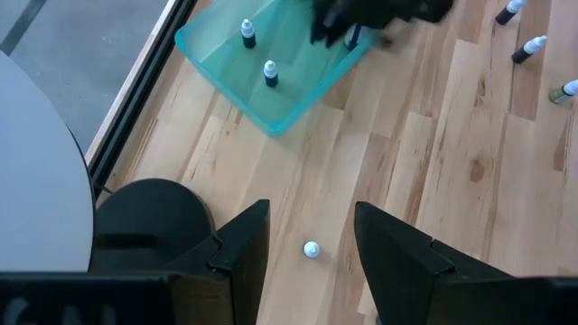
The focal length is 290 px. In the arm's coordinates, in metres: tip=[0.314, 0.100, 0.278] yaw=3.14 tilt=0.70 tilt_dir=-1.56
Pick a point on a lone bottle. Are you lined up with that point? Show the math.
Lone bottle: pixel (311, 250)
Spot straight below the gripper: (302, 255)
Offset right in the image ≈ 0.009 m
Offset up in the image ≈ 0.004 m
Image right, in the arm's axes = (cos(yaw), sin(yaw)) = (cos(3.14), sin(3.14)) = (-1.000, 0.002)
Image up, in the arm's axes = (-sin(yaw), cos(yaw)) = (-0.002, -1.000)
Move = offset right * image right + offset up * image up = 0.009 * (-1.000, 0.002) + 0.004 * (-0.002, -1.000) = (-0.009, -0.004) m
Goal = tip + move = (0.314, 0.100) + (-0.009, -0.004) = (0.305, 0.096) m
Length of the move = sqrt((-0.009)^2 + (-0.004)^2) = 0.010 m
Lined up (within 0.02 m)? 0.010 < 0.02, so yes
